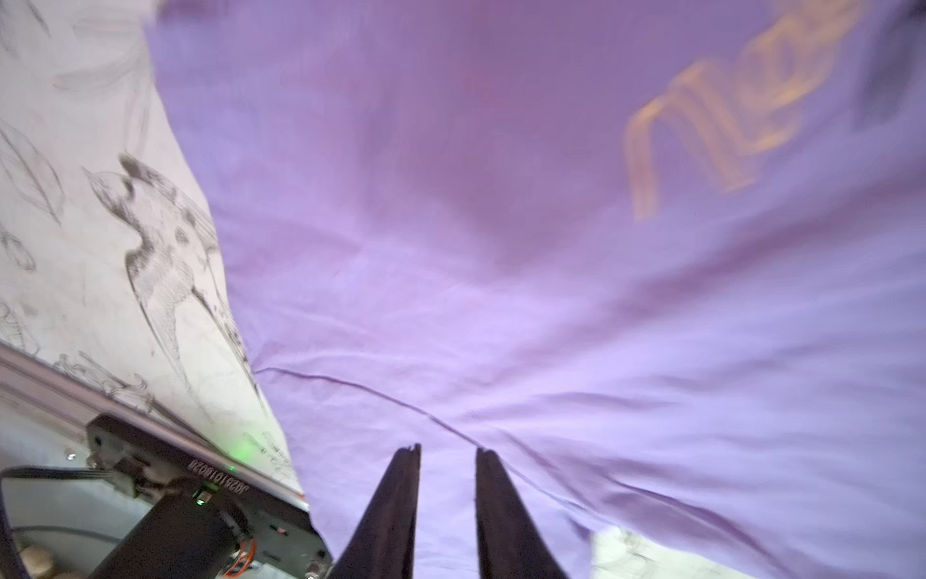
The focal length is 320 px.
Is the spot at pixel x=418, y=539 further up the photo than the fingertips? no
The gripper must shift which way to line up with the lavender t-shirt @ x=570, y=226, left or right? right
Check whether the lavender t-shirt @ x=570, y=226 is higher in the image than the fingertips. yes
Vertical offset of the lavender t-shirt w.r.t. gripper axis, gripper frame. up: 52 millimetres
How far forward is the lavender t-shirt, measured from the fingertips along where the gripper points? 54 millimetres
